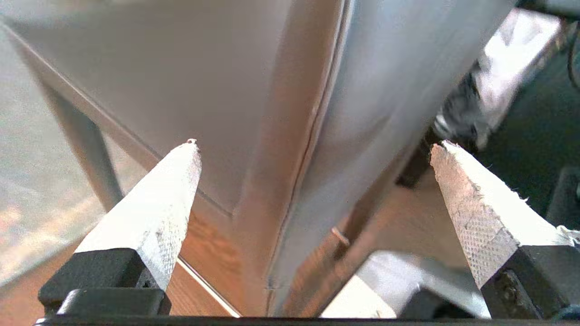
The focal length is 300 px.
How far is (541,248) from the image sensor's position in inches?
2.92

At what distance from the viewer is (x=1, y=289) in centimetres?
63.0

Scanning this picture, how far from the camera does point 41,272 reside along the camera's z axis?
664 mm

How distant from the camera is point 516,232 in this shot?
78 millimetres

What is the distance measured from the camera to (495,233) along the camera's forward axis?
0.08m

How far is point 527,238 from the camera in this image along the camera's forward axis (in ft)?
0.25

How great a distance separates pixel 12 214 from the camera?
0.74 metres
